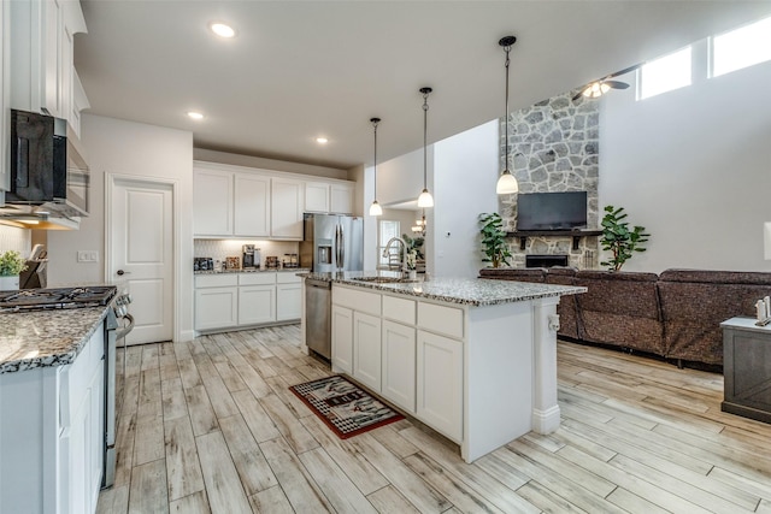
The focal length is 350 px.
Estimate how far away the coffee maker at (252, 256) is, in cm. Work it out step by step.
Endpoints: (251, 244), (251, 268)
Actual span ≈ 36.8 cm
Span in pixels = 268 − 244 = 24 px
Distance = focal length × actual span ÷ span in pixels = 350 × 36.8 ÷ 24 = 536.7 cm
